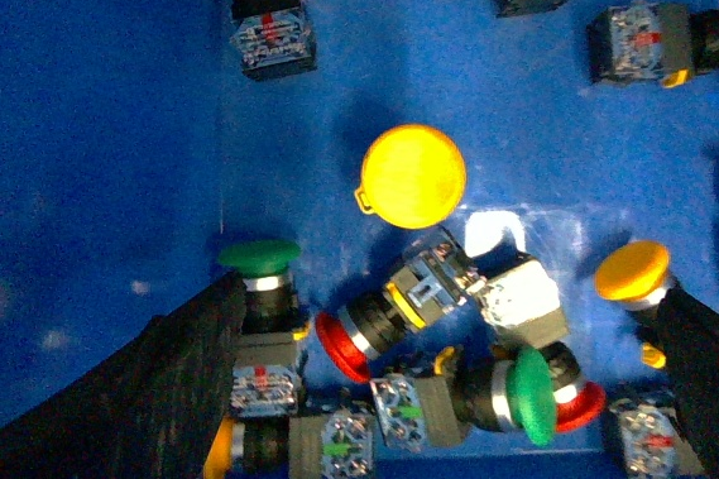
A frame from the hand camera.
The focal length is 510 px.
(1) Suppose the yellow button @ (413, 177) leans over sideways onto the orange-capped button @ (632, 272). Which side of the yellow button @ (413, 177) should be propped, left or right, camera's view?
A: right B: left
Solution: A
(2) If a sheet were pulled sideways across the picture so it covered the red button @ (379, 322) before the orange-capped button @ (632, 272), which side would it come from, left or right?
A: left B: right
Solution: A
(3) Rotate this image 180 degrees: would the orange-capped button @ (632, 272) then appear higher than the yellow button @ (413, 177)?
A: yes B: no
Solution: A
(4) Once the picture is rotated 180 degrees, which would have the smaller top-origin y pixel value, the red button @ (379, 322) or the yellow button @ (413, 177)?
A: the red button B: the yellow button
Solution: A
